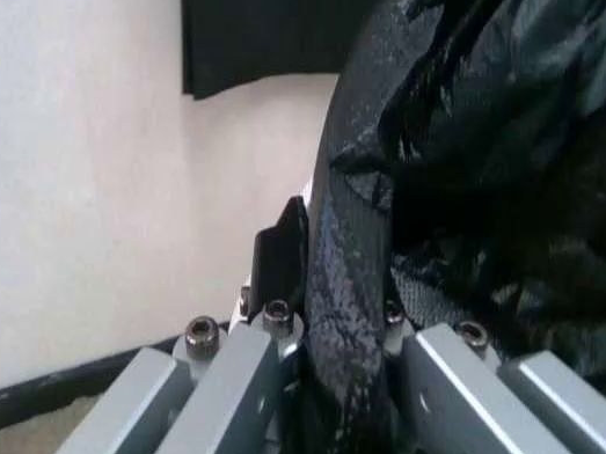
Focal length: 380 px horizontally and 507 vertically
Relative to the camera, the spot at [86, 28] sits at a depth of 31.2 cm.
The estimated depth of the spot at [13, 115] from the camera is 31.7 cm.
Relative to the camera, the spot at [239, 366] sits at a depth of 7.5 cm.
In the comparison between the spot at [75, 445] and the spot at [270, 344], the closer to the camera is the spot at [75, 445].
